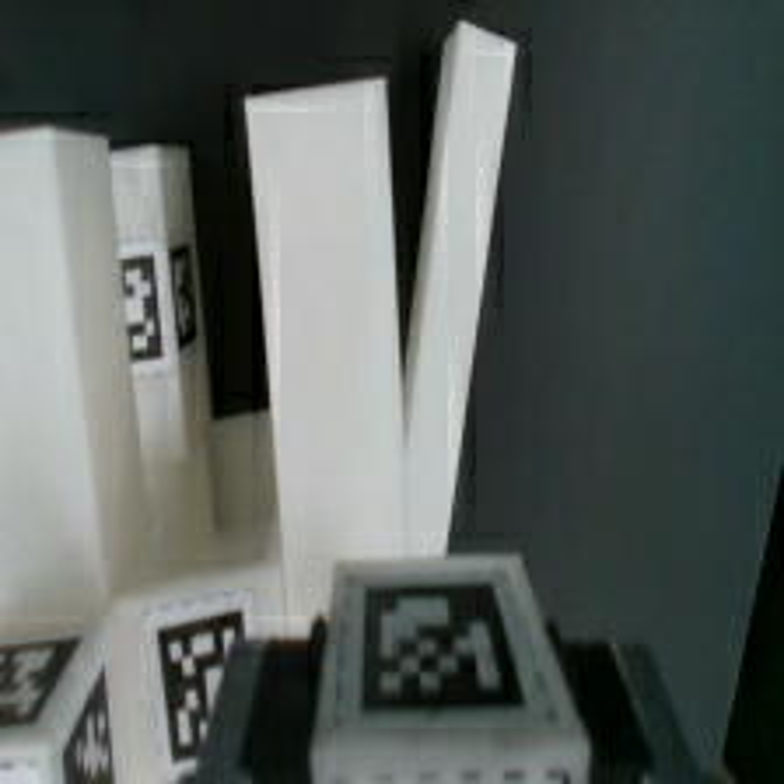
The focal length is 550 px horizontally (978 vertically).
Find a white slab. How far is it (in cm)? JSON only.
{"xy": [477, 68], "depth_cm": 18.9}
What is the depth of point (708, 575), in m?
0.256
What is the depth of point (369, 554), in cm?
12.7
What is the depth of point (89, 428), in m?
0.121
